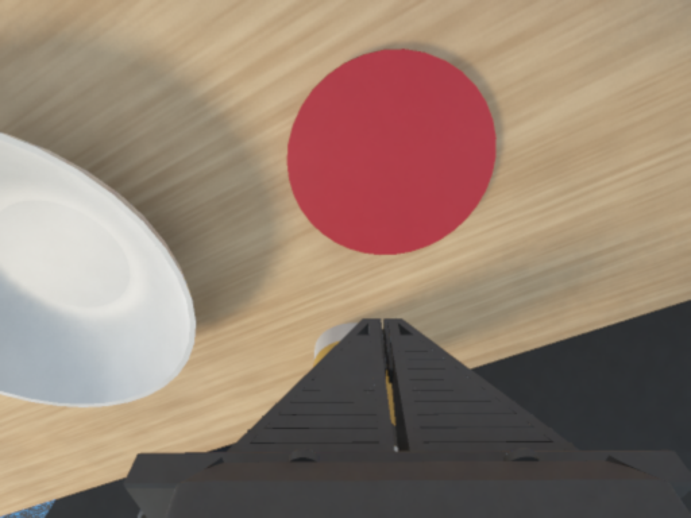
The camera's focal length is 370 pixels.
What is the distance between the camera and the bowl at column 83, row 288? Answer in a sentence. Measured from the camera, the bowl at column 83, row 288 is 22.7cm away.
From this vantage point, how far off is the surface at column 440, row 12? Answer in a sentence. The camera's distance to the surface at column 440, row 12 comes out to 15.4cm.
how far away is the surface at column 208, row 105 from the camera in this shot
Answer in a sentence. The camera depth at the surface at column 208, row 105 is 17.4cm.
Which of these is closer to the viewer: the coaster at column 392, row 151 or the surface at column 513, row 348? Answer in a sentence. Comparing the coaster at column 392, row 151 and the surface at column 513, row 348, the smaller distance from the camera belongs to the coaster at column 392, row 151.
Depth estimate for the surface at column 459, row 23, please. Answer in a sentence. From the lens, the surface at column 459, row 23 is about 15.6cm away.
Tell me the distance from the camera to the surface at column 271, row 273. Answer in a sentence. From the viewpoint of this photo, the surface at column 271, row 273 is 22.6cm away.
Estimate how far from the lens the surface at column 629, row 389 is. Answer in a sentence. Measured from the camera, the surface at column 629, row 389 is 52.4cm away.
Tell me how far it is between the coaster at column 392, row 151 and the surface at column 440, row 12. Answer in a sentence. The coaster at column 392, row 151 and the surface at column 440, row 12 are 6.0cm apart.
